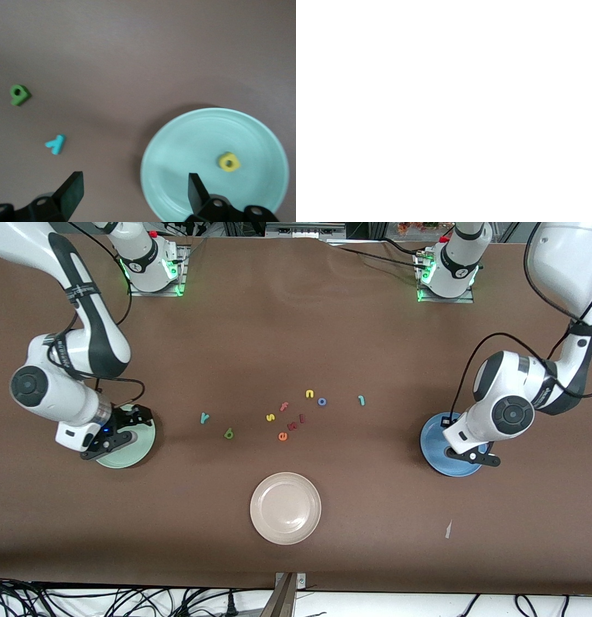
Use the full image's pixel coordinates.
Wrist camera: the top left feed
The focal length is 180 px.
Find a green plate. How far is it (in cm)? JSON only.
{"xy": [194, 148], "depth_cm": 26.4}
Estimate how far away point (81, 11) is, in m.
0.254
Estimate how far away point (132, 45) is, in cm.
25.5
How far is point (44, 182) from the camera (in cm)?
30.4
